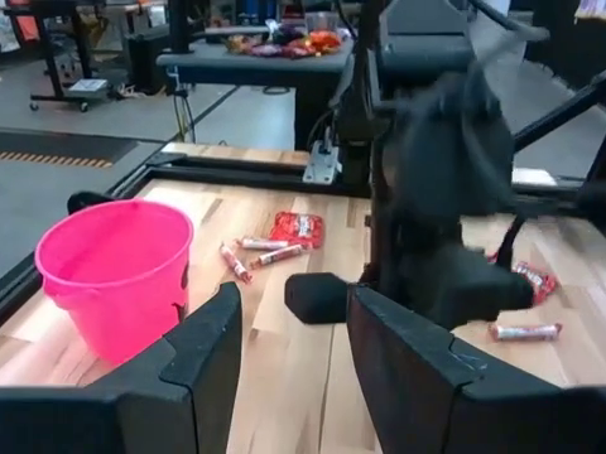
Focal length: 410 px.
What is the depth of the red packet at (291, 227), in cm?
61.1
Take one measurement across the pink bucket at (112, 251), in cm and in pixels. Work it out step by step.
Real span: about 14.2 cm
Edge pixels: (68, 313), (187, 217)
Apparent span = sqrt((187 - 68)^2 + (313 - 217)^2) = 153 px
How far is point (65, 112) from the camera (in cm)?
393.8
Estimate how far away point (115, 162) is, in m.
2.97
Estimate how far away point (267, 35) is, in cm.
110.5
